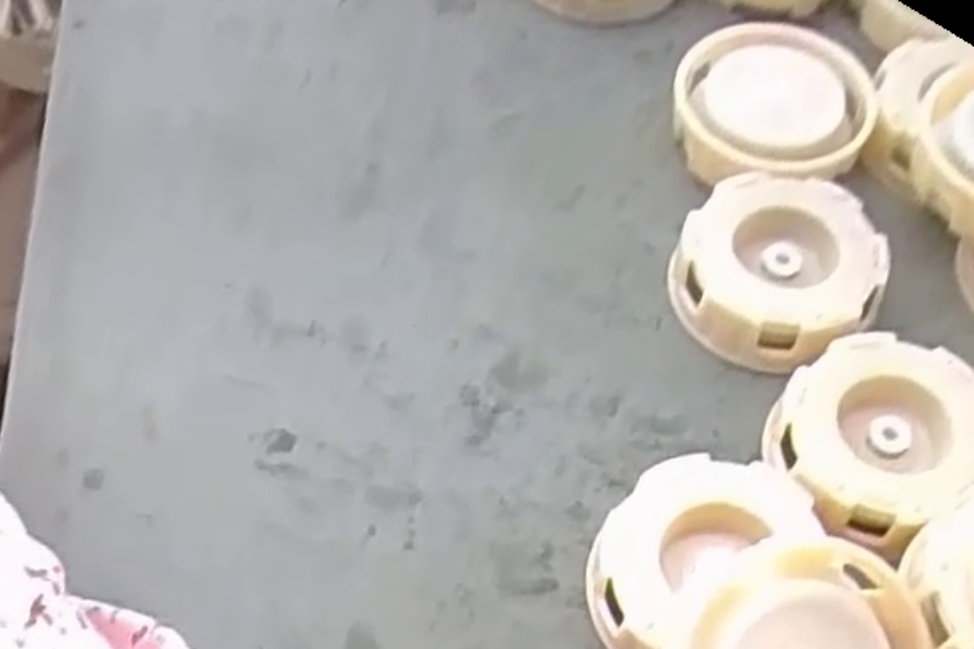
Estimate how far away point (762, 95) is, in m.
0.376
